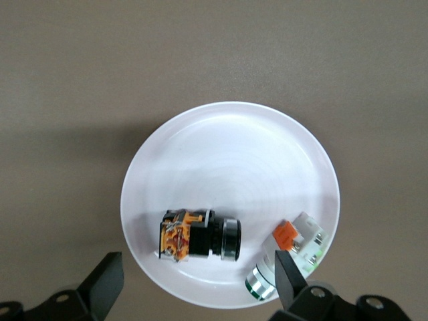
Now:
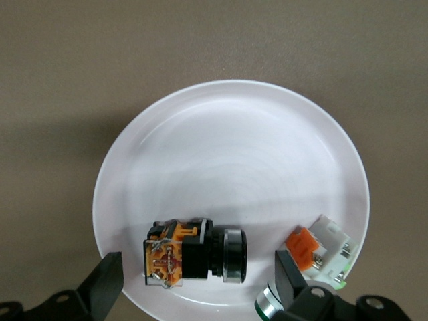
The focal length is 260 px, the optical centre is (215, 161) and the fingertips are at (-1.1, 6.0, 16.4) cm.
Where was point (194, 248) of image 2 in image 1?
[200, 231]
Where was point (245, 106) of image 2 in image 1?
[246, 122]
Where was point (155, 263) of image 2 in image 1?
[168, 241]
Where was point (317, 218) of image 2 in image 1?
[299, 214]
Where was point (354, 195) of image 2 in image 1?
[329, 196]
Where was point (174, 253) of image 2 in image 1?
[183, 234]
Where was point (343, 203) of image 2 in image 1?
[319, 202]
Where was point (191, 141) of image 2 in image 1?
[202, 146]
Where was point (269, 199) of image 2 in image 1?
[261, 196]
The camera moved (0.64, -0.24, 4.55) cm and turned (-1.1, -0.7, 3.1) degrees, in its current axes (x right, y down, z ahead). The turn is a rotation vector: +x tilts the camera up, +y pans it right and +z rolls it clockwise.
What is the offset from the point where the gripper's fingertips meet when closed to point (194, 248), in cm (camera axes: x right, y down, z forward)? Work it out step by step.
Match in image 1: (200, 231)
Lens distortion: small
Corrected for the turn = (200, 231) rotated by (1.1, 0.7, -3.1) degrees = (207, 226)
Disparity in y = 226 - 248 = -22 px
Pixels from centre = 226 - 161 = 65 px
Depth = (focal length × move down - pixels from centre × move ahead) / disparity = (260 × (-0.24) - 65 × 4.55) / (-22) = (-62.4 - 295.75) / (-22) = -358.15 / (-22) = 16.3 cm
Right of the camera = (x - centre x) × depth / focal length = (194 - 215) × 16.3 / 260 = -1.3 cm
Down from the camera = (y - centre y) × depth / focal length = (248 - 161) × 16.3 / 260 = 5.5 cm
From the fingertips = (right, down, depth) - fingertips = (-1.3, 5.5, 16.3) - (-1.1, 6.0, 16.4) = (-0.2, -0.5, -0.1) cm
Between the fingers? yes
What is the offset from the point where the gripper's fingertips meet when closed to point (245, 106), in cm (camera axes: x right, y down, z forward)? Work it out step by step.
Match in image 1: (246, 122)
Lens distortion: small
Corrected for the turn = (246, 122) rotated by (1.1, 0.7, -3.1) degrees = (247, 115)
Disparity in y = 115 - 106 = 9 px, too small to triangulate
Estimated depth ≈ 16.8 cm
Right of the camera = (x - centre x) × depth / focal length = (245 - 215) × 16.8 / 260 = 1.9 cm
Down from the camera = (y - centre y) × depth / focal length = (106 - 161) × 16.8 / 260 = -3.6 cm
From the fingertips = (right, down, depth) - fingertips = (1.9, -3.6, 16.8) - (-1.1, 6.0, 16.4) = (3.0, -9.6, 0.4) cm
Between the fingers? no
